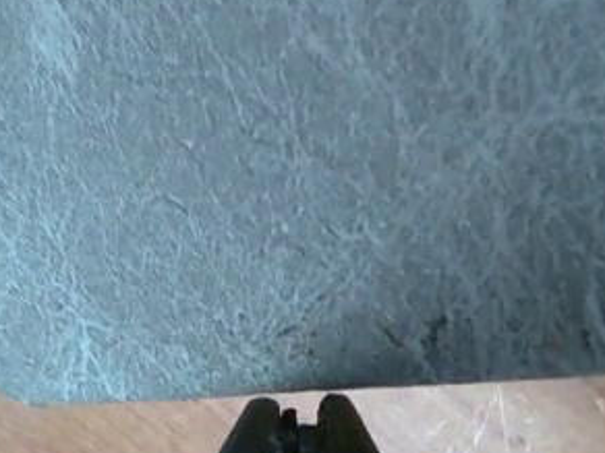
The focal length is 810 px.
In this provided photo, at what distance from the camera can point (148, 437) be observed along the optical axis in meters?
0.140

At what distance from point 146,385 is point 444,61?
48 millimetres

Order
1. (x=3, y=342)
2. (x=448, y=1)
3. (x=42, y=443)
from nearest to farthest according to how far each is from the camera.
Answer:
1. (x=448, y=1)
2. (x=3, y=342)
3. (x=42, y=443)

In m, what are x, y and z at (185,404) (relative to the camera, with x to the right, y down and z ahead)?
(-0.019, 0.029, 0.134)

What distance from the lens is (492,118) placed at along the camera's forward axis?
0.065 m

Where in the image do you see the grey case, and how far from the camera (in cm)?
(454, 9), 6.3 cm

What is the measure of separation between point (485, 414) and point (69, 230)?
6.3 cm

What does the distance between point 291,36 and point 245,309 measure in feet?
0.090

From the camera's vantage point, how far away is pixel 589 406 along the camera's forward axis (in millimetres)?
109

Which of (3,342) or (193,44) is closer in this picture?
(193,44)

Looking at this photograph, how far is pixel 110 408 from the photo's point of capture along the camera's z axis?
0.142 meters

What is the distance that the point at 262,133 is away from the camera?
0.073m

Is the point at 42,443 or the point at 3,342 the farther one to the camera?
the point at 42,443

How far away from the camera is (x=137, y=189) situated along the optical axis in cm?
8.0

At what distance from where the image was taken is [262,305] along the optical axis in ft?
0.260

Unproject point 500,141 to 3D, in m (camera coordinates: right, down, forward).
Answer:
(0.016, -0.007, 0.066)

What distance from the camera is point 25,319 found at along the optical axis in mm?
92
